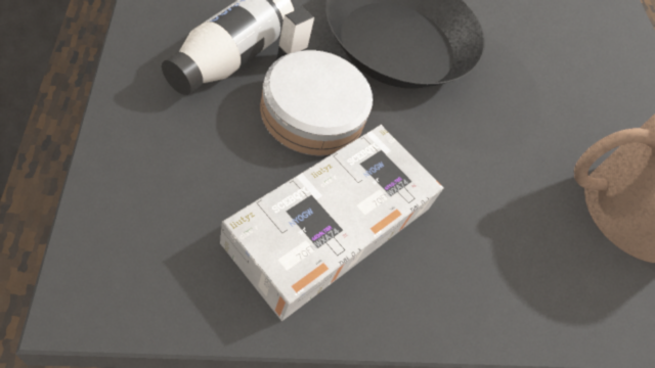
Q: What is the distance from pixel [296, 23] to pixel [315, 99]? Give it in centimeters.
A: Approx. 6.5 centimeters
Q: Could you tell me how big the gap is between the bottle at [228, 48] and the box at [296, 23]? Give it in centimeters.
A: Approx. 0.7 centimeters
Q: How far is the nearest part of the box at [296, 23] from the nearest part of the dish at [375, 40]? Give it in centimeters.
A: Approx. 2.3 centimeters
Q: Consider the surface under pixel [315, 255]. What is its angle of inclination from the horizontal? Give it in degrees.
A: Approx. 0 degrees
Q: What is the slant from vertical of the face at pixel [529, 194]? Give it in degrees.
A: Approx. 90 degrees
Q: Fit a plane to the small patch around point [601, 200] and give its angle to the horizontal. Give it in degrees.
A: Approx. 89 degrees
